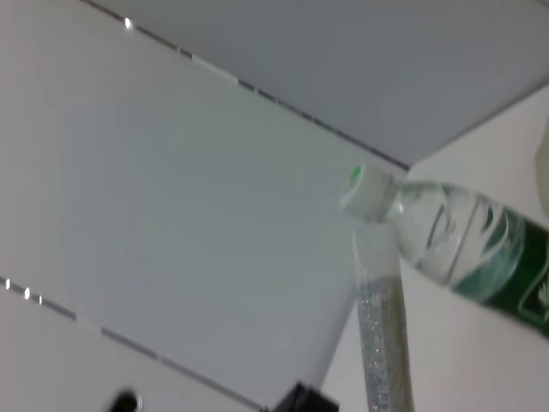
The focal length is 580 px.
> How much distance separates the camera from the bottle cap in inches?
13.1
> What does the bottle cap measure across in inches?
1.0
